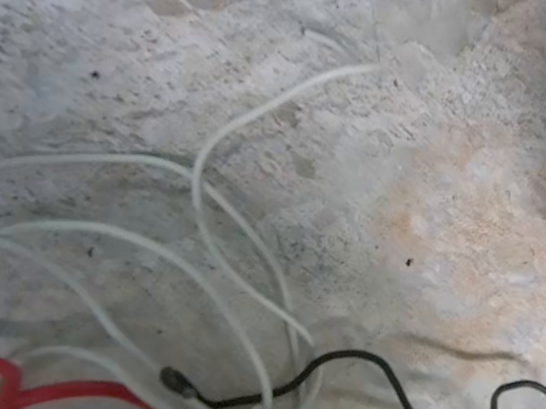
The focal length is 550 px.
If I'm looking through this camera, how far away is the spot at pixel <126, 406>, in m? 0.133 m
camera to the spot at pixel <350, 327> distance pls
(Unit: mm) 143 mm
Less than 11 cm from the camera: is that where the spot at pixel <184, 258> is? No
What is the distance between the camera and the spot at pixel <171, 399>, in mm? 135 mm
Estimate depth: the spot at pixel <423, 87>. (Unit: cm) 15.6 cm
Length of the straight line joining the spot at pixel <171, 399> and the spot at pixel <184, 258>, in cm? 3.0 cm
